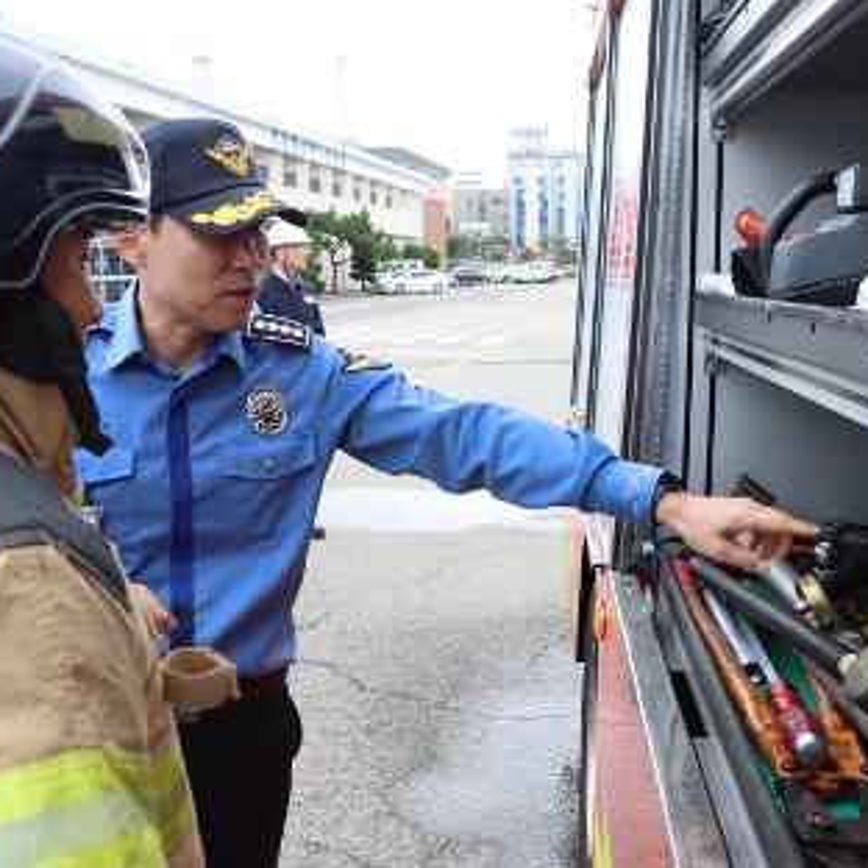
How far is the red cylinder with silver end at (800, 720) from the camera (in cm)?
194.0
